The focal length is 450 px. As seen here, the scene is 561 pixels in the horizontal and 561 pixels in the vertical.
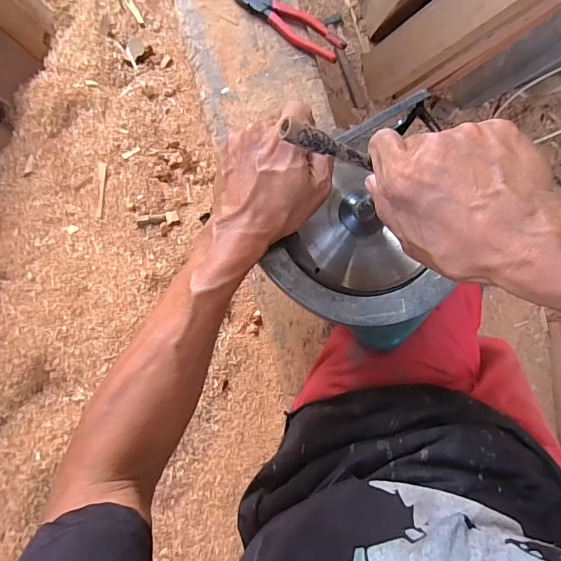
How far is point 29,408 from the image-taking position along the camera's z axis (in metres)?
0.77

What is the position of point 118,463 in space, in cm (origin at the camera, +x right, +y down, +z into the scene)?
(-11.5, 13.0, 33.1)

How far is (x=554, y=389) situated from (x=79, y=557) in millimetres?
1296

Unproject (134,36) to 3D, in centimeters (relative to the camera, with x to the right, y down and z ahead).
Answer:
(-33.0, -55.4, 99.9)

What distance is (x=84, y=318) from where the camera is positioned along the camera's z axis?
76.5 centimetres

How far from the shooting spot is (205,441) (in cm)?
75.0

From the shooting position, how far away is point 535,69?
1.12 m

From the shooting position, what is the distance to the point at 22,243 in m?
0.85

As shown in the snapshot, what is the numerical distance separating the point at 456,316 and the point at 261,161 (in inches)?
12.82

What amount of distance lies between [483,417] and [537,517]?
0.315 feet

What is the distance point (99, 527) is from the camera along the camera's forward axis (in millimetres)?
293

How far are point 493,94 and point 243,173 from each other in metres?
1.13

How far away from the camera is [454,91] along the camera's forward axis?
3.907 ft

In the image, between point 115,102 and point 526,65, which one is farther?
point 526,65

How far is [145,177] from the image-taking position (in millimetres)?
863

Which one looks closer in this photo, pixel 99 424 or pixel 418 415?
pixel 99 424

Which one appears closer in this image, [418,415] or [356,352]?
[418,415]

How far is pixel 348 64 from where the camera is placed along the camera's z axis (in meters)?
1.23

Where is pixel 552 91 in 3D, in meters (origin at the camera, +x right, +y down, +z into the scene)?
(0.802, -0.556, 1.257)

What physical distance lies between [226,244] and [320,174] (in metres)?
0.10

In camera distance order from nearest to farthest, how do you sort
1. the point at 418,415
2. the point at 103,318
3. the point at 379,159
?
the point at 379,159
the point at 418,415
the point at 103,318

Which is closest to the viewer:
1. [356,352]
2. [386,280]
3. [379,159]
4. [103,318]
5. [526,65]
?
[379,159]

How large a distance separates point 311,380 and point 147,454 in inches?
9.33
